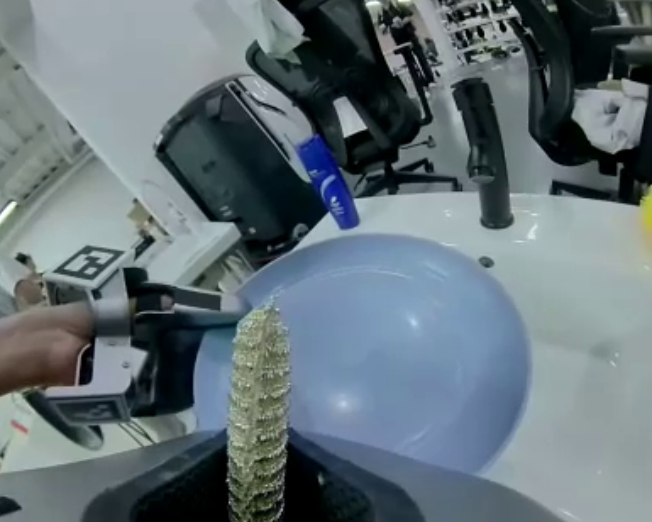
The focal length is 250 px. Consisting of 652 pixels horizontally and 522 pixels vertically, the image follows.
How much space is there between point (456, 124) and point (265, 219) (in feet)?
6.04

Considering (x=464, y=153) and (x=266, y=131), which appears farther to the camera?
(x=464, y=153)

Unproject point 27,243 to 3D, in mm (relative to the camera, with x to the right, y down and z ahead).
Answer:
(-3912, -465, 2023)

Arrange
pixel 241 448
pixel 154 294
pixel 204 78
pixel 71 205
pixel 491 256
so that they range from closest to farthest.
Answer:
pixel 241 448, pixel 154 294, pixel 491 256, pixel 204 78, pixel 71 205

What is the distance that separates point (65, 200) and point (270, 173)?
11.207 ft

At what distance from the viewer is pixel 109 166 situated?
1215 mm

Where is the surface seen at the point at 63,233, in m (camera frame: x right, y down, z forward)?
(-3.525, -0.570, 2.393)

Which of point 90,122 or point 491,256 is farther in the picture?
point 90,122

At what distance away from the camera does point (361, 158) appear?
115.1 centimetres

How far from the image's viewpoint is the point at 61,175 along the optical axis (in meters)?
2.42

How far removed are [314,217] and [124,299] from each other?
1.53m

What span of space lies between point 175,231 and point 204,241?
835 mm

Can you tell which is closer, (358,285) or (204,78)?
(358,285)

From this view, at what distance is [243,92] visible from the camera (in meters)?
1.31

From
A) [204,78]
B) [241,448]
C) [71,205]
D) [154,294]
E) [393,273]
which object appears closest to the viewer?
[241,448]

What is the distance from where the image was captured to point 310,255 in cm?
28.0

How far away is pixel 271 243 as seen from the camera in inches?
61.13

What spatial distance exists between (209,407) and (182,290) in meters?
0.10

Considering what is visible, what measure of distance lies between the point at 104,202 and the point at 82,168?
0.65m

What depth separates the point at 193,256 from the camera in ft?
2.78

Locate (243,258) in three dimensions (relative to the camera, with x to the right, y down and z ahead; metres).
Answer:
(-0.312, -0.015, 0.943)

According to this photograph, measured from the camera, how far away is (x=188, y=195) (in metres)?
1.53

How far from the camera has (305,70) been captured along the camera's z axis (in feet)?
3.22
